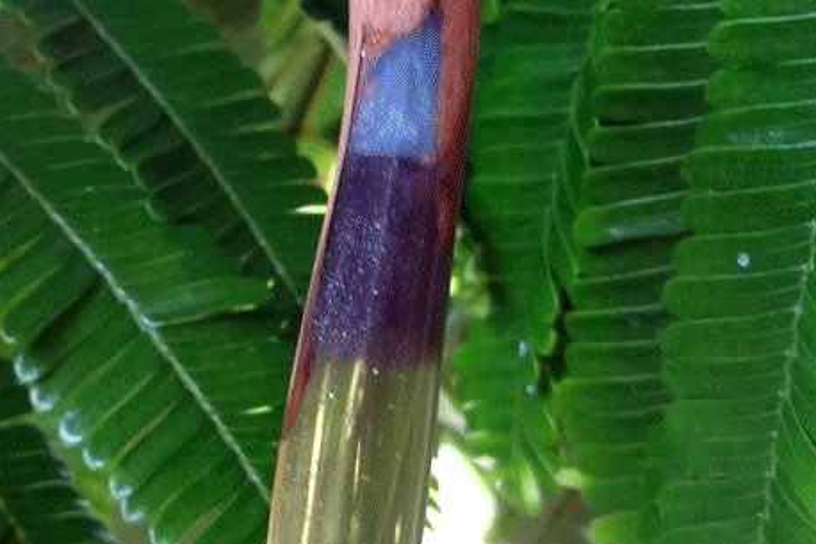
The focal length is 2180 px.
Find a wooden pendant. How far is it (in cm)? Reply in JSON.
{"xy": [380, 193], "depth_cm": 14.4}
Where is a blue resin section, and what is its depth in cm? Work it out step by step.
Location: (399, 98)
Edges: (378, 157), (433, 13)
Size in the image = sqrt((433 - 378)^2 + (157 - 13)^2) = 154 px
True size: about 1.0 cm
Distance = focal length * true size / size in the image = 2180 * 1.0 / 154 = 14.2 cm
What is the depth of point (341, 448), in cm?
14.1
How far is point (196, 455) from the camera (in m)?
0.20
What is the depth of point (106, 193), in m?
0.21
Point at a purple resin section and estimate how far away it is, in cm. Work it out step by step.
Location: (382, 266)
Edges: (376, 366), (389, 157)
Size in the image = sqrt((389 - 376)^2 + (366 - 157)^2) = 209 px
True size: about 1.4 cm
Distance = focal length * true size / size in the image = 2180 * 1.4 / 209 = 14.6 cm
